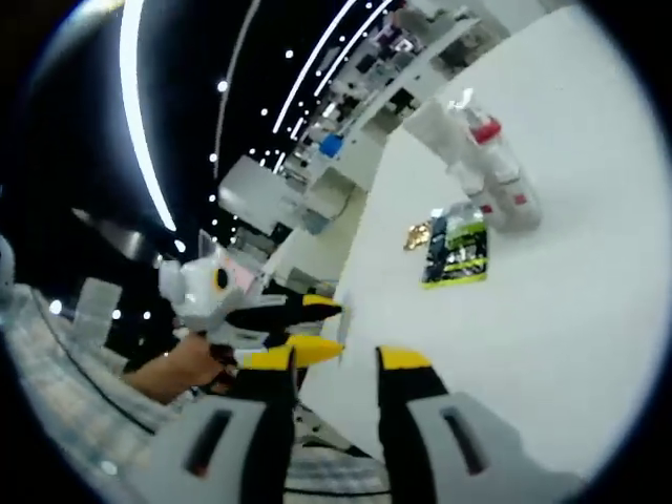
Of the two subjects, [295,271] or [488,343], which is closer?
[488,343]

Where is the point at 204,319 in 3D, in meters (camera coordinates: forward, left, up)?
(0.177, 0.128, -0.067)

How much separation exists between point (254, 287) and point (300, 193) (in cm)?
359.1

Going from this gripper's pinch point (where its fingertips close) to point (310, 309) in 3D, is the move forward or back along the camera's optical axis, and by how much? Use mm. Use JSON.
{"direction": "forward", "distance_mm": 113}

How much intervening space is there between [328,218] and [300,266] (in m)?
2.171

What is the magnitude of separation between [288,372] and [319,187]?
367.9 centimetres

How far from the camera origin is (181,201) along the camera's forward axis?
332.5 centimetres

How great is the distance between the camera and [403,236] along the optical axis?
17.95 inches

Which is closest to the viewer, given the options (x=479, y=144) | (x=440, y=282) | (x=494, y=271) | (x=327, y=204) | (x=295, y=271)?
(x=479, y=144)

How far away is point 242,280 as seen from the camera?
64.4 cm

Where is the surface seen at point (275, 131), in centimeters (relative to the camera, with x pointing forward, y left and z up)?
(485.7, 155.2, 301.0)

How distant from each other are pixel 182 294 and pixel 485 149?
335 mm

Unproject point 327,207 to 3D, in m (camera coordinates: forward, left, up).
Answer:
(3.673, 0.164, 0.725)

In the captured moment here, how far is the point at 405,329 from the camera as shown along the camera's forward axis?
31.4 cm

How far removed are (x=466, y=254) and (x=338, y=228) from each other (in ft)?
10.649

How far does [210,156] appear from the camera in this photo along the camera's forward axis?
319.0cm

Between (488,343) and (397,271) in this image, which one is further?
(397,271)

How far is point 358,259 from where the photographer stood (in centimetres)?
59.4

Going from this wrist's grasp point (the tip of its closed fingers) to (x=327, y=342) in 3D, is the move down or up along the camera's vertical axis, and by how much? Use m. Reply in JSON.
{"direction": "down", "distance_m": 0.029}

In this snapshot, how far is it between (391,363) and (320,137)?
17.284 ft

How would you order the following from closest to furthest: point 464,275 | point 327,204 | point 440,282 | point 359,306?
1. point 464,275
2. point 440,282
3. point 359,306
4. point 327,204

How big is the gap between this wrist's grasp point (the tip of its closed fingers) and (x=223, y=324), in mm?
150

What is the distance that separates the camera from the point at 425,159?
1.747ft

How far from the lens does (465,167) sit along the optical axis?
0.644 feet

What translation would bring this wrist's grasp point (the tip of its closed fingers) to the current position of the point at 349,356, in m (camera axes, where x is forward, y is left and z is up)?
(0.274, -0.013, -0.156)

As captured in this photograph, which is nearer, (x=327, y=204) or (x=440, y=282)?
(x=440, y=282)

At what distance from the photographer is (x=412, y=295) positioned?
34.2 cm
